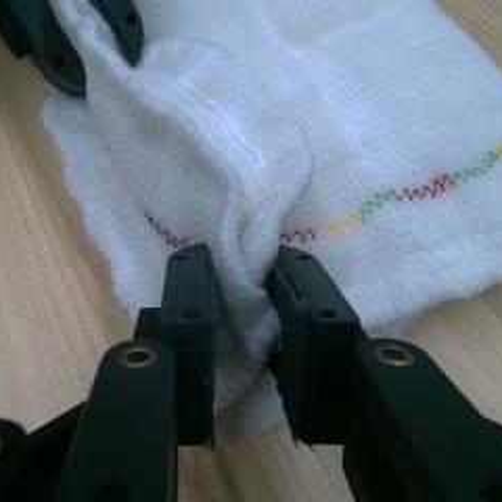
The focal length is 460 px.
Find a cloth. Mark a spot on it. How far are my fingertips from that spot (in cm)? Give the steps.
Where the fingertips would meet: pixel (238, 277), depth ≈ 11.2 cm
Cloth: pixel (210, 160), depth ≈ 9.1 cm
Forward = object depth - fingertip depth = 9.1 - 11.2 = -2.1 cm
Right of the fingertips ≈ -0.7 cm
Down from the fingertips ≈ -2.5 cm
Straight-line distance = sqrt(forward^2 + right^2 + down^2) = sqrt((-2.1)^2 + (-0.7)^2 + (-2.5)^2) = 3.3 cm
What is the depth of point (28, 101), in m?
0.153
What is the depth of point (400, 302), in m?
0.097
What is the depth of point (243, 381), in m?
0.091
